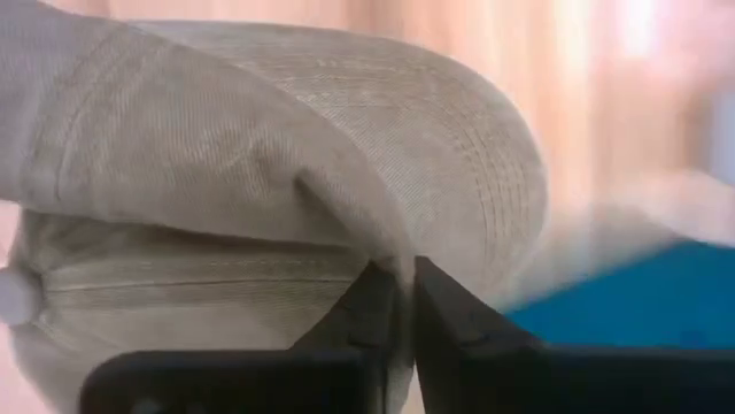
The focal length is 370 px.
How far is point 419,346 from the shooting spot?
3.46 inches

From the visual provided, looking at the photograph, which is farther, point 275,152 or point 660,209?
point 660,209

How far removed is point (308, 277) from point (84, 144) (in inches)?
3.23

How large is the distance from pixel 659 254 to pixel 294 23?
282 mm

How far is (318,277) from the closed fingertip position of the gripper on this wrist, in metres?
0.036

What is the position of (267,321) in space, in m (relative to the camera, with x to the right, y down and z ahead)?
(-0.034, 0.040, 0.132)

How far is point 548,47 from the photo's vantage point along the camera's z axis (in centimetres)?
21.8

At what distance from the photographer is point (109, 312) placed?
0.130 m

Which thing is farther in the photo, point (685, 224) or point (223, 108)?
point (685, 224)

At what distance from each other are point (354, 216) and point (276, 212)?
0.029 metres

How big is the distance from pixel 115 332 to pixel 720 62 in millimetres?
363

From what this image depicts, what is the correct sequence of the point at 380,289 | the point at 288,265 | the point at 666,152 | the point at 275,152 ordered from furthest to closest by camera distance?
the point at 666,152
the point at 288,265
the point at 275,152
the point at 380,289

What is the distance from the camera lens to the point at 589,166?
24.2 cm

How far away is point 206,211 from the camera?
0.397 ft

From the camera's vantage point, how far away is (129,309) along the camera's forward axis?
0.130 meters

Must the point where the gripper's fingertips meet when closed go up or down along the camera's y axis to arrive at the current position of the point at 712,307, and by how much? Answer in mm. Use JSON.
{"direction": "down", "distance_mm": 36}

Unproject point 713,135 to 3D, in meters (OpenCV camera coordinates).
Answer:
(0.220, -0.047, 0.232)

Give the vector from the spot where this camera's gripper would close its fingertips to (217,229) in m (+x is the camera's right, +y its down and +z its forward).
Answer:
(-0.060, -0.012, 0.015)

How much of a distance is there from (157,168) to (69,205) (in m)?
0.033

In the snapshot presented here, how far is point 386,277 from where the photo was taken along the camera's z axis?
88mm

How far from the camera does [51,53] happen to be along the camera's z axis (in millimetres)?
116

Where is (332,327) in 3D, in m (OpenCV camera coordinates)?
(-0.006, 0.020, 0.065)

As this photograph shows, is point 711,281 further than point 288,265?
Yes

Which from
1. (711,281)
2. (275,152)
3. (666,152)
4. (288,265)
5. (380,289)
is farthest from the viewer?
(666,152)

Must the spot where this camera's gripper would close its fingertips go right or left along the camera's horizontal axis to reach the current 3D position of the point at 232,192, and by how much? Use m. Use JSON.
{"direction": "left", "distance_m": 0.052}

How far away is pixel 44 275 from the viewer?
12.9 cm

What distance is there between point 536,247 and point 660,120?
0.116 meters
